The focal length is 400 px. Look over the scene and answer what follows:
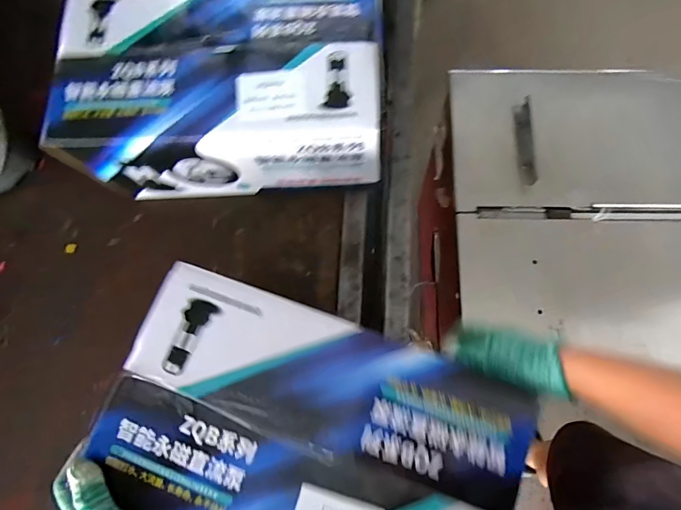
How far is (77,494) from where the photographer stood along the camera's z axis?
1.231 feet

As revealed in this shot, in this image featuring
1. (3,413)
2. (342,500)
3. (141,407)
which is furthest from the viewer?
(3,413)

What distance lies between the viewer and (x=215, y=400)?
1.297 ft

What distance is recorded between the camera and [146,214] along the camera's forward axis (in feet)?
2.08

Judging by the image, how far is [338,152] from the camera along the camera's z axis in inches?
19.73

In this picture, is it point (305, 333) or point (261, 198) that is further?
point (261, 198)

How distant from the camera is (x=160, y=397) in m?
0.40

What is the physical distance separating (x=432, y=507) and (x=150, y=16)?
2.098 feet

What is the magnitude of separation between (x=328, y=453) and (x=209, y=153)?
367mm

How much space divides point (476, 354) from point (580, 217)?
364mm

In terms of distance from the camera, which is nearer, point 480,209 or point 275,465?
point 275,465

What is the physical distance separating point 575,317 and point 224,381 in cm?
51.5

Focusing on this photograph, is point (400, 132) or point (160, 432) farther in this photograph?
point (400, 132)

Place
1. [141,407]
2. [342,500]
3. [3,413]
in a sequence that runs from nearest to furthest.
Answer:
1. [342,500]
2. [141,407]
3. [3,413]

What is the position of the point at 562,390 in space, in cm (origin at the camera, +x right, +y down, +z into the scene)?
(21.2, 12.9, 36.2)

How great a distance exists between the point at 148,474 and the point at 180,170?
364 millimetres

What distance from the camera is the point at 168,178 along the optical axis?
580 millimetres

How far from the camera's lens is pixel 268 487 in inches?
14.70

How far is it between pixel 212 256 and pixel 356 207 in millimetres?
229

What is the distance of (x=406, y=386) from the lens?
15.00 inches

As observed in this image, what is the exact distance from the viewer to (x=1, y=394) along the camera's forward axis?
583 mm

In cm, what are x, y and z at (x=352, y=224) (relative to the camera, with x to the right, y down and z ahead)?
(2.0, -4.7, 60.6)

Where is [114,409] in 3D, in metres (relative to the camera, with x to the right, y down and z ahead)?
(-0.218, 0.150, 0.406)
